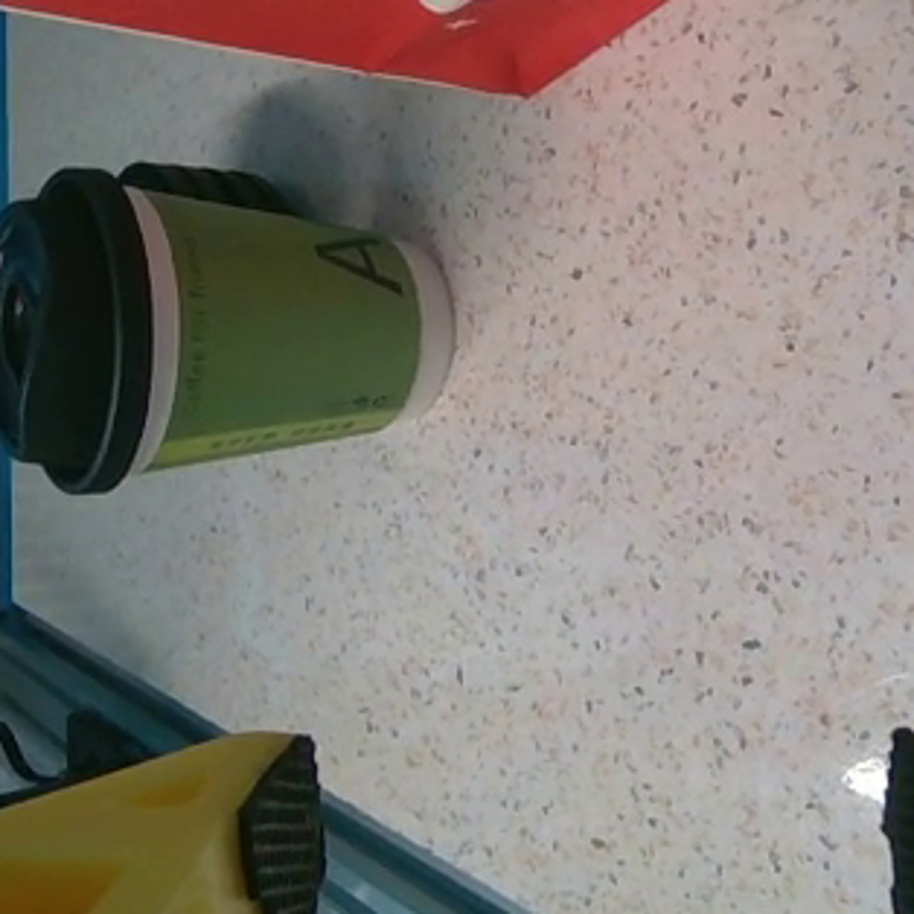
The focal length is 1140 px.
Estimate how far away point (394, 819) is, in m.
0.40
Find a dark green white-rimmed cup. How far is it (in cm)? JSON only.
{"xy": [176, 321], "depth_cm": 29.0}
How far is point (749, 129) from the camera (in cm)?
27.1
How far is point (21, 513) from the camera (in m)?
0.73
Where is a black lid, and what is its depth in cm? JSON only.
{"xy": [65, 275], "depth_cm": 28.2}
